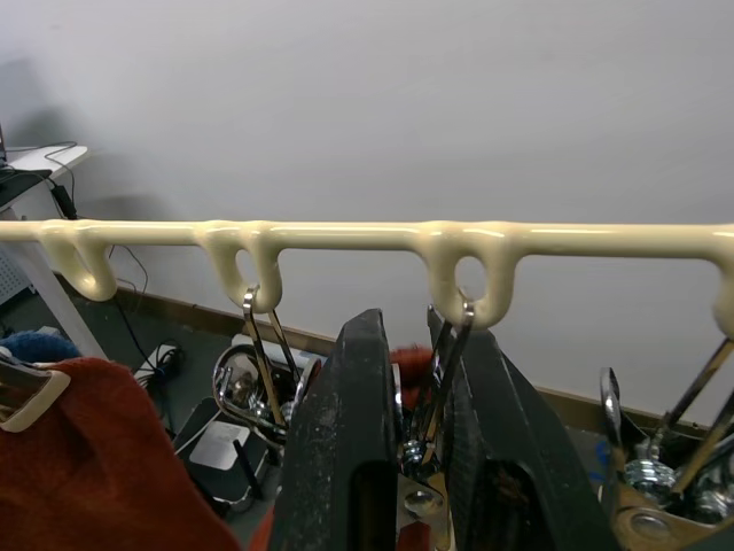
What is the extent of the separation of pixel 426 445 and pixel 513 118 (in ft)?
2.115

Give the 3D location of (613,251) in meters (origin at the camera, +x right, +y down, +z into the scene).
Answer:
(0.037, -0.004, 0.067)

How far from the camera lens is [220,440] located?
0.990m

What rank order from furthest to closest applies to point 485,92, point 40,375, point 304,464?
1. point 485,92
2. point 40,375
3. point 304,464

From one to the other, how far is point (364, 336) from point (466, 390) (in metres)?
0.020

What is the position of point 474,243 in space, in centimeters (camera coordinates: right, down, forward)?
(1.7, -0.5, 7.1)

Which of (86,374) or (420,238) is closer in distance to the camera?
(420,238)

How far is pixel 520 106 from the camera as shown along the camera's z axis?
0.623m

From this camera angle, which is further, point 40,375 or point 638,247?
point 40,375

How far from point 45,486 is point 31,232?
0.086 meters

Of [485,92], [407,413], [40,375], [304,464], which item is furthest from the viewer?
[485,92]

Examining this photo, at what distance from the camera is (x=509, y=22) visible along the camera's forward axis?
568 mm

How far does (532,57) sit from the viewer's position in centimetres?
58.2

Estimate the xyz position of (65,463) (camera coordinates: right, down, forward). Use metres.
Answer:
(-0.093, 0.058, 0.140)

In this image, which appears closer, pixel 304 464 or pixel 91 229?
pixel 304 464

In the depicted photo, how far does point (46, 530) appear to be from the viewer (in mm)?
141

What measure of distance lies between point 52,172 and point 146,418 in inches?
35.32

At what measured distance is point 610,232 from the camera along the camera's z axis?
0.067 metres

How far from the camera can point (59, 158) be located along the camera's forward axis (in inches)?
34.62

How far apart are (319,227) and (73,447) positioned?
0.395ft

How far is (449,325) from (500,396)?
0.053ft

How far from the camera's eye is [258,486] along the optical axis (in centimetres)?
90.2

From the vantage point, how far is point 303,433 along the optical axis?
0.064 m
